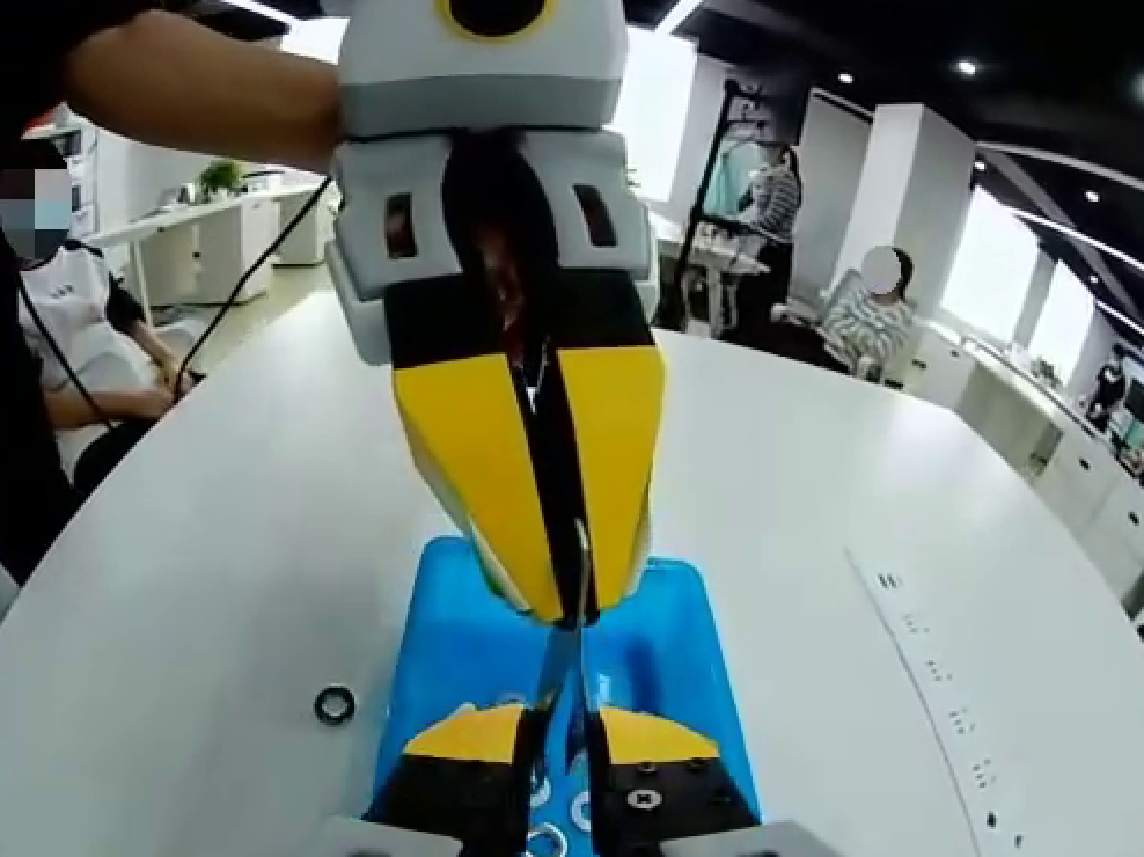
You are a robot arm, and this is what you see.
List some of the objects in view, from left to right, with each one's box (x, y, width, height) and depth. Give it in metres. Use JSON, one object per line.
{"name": "white desk", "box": [88, 183, 232, 125], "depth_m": 2.361}
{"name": "green potted plant", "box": [197, 160, 46, 42], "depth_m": 2.294}
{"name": "white desk", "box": [651, 211, 116, 125], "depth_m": 1.833}

